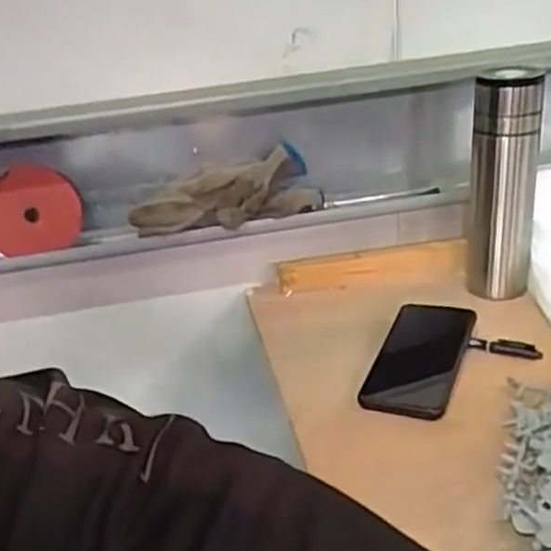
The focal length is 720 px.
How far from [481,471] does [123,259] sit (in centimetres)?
45.2

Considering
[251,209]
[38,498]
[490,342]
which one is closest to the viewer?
[38,498]

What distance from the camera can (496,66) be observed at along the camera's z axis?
77.7 cm

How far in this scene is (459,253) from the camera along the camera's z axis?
84.4 cm

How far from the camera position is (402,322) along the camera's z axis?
748 mm

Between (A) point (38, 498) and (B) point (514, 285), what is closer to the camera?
(A) point (38, 498)

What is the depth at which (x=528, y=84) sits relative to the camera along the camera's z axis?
0.717 metres

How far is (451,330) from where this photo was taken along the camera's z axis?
73.2 centimetres

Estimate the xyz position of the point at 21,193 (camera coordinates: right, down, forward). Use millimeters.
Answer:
(-268, -86, 759)

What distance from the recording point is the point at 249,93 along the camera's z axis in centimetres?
77.1

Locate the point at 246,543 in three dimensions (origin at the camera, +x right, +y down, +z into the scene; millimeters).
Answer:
(-10, 90, 239)

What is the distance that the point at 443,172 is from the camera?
84.0 centimetres

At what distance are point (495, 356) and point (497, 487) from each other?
164 mm

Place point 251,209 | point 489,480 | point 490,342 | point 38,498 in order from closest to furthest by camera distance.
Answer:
point 38,498, point 489,480, point 490,342, point 251,209

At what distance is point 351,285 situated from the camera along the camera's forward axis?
850 mm

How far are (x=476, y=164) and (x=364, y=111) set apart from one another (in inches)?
5.81

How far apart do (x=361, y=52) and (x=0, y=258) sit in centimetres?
65.8

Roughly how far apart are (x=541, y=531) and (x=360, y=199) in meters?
0.468

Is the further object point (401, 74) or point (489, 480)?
point (401, 74)

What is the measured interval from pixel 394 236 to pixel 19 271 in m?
0.431

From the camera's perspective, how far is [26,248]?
30.89 inches

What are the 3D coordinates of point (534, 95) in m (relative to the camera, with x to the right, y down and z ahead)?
(0.255, -0.177, 0.727)
